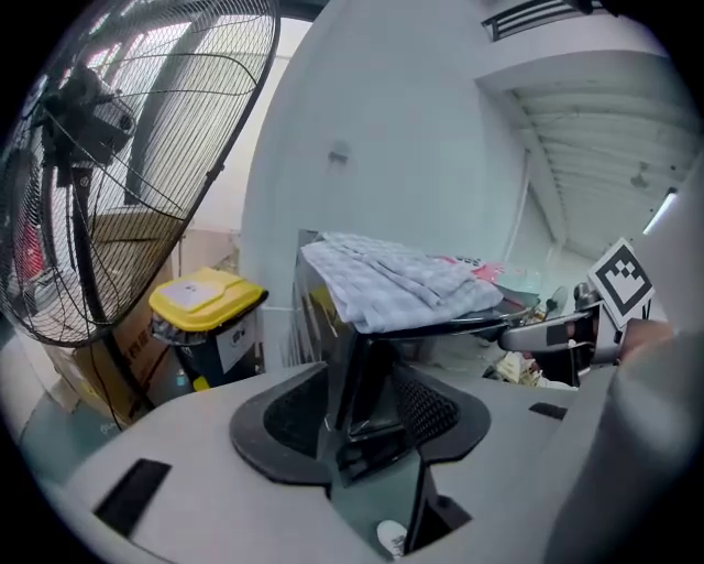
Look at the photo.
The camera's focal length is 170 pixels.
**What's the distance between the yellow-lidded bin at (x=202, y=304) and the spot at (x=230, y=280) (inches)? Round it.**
The segment joining the yellow-lidded bin at (x=202, y=304) and the spot at (x=230, y=280) has a length of 9 inches.

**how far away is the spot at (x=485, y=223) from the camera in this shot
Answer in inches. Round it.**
The distance from the camera to the spot at (x=485, y=223) is 47 inches.

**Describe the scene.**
A wide-angle view shows an indoor space with white walls and a large black fan on the left. A bin stands near some cardboard boxes, and a folded checkered cloth lies in the middle. On the right, there is a black-and-white square marker attached to a device.

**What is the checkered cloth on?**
A black, glossy surface.

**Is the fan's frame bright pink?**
No, the fan is black.

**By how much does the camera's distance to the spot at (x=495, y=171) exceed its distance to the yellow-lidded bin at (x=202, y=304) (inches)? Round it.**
The extra depth of the spot at (x=495, y=171) over the yellow-lidded bin at (x=202, y=304) is 24 inches.

